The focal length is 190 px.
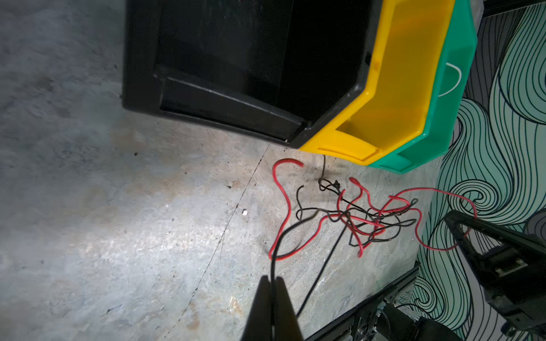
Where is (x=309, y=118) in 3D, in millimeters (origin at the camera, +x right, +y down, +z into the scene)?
(29, -39, 140)

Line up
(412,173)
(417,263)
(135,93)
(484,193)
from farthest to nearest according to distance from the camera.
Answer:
(417,263), (484,193), (412,173), (135,93)

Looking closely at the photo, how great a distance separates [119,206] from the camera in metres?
0.12

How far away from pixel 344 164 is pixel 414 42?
0.458 ft

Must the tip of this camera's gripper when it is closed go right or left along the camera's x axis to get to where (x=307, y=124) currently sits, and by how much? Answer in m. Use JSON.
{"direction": "right", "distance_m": 0.029}

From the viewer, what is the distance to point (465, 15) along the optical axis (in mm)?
210

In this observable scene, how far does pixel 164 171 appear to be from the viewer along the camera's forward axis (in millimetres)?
133

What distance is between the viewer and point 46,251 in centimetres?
10.6

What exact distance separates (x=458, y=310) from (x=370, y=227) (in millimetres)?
509

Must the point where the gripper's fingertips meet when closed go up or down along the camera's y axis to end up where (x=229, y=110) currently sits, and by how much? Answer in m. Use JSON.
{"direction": "up", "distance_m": 0.087}

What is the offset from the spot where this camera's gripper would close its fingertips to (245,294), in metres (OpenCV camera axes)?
(-0.024, 0.065, 0.106)

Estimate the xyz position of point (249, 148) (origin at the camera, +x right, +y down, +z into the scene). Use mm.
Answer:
(-18, -22, 169)

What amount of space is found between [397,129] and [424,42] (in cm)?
8.1

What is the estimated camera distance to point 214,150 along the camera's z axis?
151mm

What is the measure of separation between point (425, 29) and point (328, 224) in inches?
8.92

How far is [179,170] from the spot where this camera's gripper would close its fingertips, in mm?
95

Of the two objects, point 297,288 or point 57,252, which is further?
point 297,288

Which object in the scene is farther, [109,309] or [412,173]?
[412,173]

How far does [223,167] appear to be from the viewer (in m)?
0.16

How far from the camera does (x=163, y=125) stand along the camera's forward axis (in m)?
0.13

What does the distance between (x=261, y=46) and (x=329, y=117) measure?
80 millimetres

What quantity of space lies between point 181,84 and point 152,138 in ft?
0.17

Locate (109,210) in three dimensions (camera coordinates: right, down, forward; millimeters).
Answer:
(-99, 20, 119)

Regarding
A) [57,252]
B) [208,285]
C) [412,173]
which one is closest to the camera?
[57,252]

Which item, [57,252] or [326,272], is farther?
[326,272]

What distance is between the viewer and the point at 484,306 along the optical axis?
52.2cm

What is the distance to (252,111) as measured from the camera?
0.389 feet
